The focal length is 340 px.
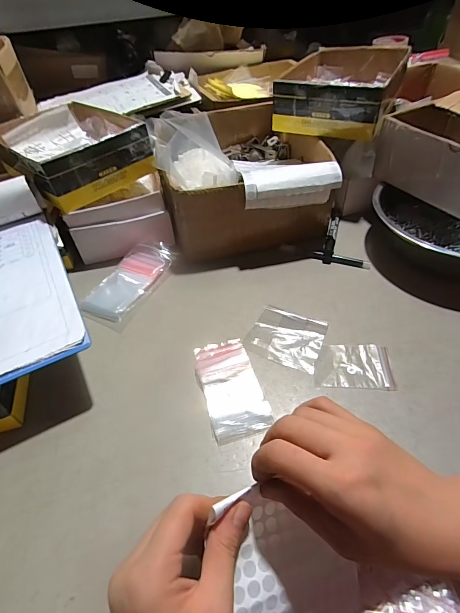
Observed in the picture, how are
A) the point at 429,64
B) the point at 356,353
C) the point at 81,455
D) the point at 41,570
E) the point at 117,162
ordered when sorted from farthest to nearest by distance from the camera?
the point at 429,64 > the point at 117,162 > the point at 356,353 > the point at 81,455 > the point at 41,570

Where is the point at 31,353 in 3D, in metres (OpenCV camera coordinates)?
(-0.195, 0.046, 0.333)

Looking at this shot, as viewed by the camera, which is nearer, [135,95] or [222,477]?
[222,477]

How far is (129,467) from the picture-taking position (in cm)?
32.9

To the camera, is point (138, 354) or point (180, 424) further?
point (138, 354)

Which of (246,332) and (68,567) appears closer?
(68,567)

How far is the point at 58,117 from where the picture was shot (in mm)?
627

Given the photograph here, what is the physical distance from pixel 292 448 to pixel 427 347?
274 millimetres

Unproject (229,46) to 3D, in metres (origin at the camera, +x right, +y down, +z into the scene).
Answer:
(-0.002, -0.729, 0.948)

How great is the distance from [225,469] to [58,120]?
2.189ft

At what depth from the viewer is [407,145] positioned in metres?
0.501

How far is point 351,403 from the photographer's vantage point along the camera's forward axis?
1.190ft

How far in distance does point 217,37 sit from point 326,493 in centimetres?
112.0

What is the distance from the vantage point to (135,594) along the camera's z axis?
19.1 cm

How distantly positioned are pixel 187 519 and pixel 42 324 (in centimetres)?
25.1

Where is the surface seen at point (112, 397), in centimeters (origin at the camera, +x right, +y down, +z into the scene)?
(-13.3, 10.3, 38.4)

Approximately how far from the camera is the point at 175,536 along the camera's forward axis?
21.4 centimetres

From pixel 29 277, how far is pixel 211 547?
1.174ft

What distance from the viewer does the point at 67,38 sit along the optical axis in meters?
0.892

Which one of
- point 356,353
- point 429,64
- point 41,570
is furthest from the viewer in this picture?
point 429,64

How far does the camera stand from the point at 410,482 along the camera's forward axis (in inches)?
8.17

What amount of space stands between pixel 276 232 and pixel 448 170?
9.77 inches

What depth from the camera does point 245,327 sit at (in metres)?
0.446
